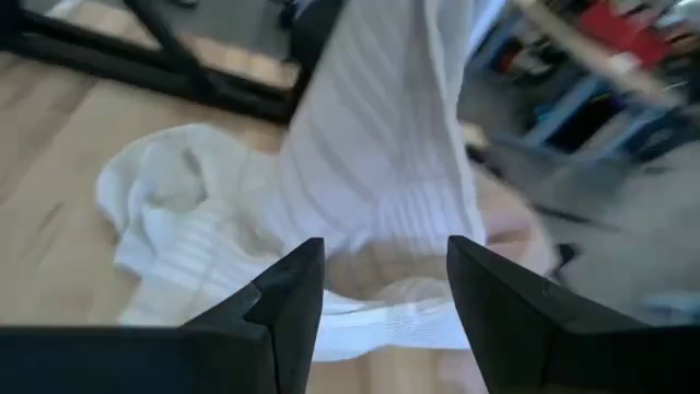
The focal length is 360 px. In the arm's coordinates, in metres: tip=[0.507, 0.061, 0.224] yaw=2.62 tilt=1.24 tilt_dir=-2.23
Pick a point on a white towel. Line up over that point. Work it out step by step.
White towel: at (212, 206)
Spot straight below the gripper: below the picture
Gap right in the picture ≈ -0.076 m
Gap up in the picture ≈ 0.169 m
Picture right, in the arm's axes = (cos(yaw), sin(yaw)) = (cos(2.62), sin(2.62)) = (-0.867, 0.498)
Picture up, in the arm's axes = (-sin(yaw), cos(yaw)) = (-0.498, -0.867)
Move = gap right × picture right + gap up × picture up = -0.076 × (-0.867, 0.498) + 0.169 × (-0.498, -0.867) = (-0.018, -0.184) m
Target = tip + move = (0.507, 0.061) + (-0.018, -0.184) = (0.489, -0.123) m
Distance to move = √((-0.018)² + (-0.184)²) = 0.185 m
Lined up already (within 0.02 m)? 0.185 ≥ 0.02, so no
